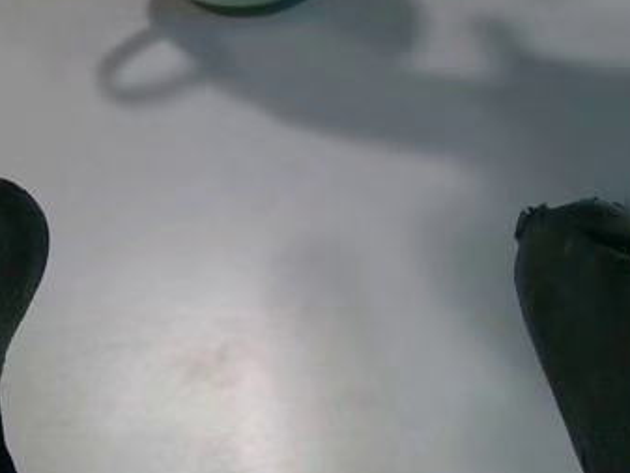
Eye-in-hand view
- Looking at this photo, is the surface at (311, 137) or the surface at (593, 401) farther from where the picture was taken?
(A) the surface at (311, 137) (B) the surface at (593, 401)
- A
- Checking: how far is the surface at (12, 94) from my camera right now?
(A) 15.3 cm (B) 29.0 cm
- B
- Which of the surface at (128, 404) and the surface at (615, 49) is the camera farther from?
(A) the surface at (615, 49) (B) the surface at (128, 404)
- A
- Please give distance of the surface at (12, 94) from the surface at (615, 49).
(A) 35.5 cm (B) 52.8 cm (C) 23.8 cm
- C
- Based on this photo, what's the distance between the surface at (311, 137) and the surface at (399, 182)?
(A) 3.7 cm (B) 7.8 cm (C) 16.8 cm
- A
